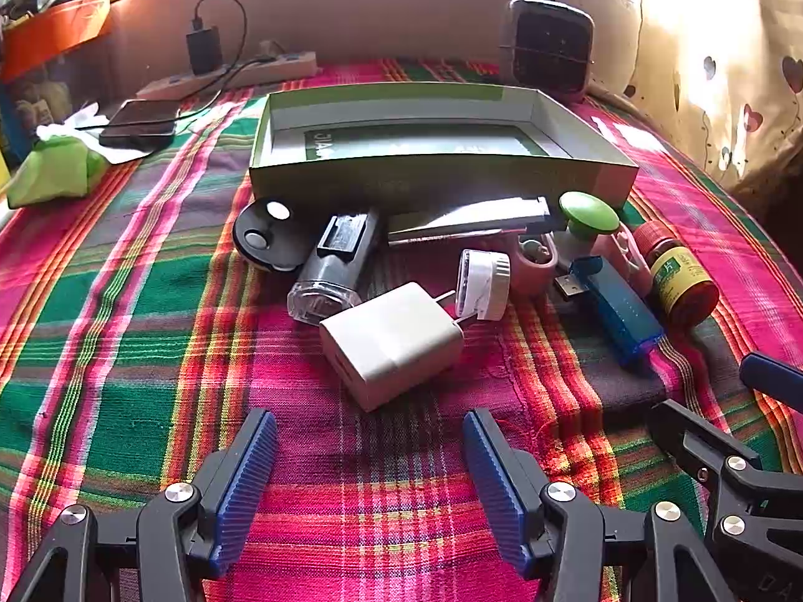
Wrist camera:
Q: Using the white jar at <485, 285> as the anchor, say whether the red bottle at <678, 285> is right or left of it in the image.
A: Right
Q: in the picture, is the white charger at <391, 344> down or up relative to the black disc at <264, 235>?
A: Down
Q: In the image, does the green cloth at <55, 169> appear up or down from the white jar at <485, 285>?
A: Up
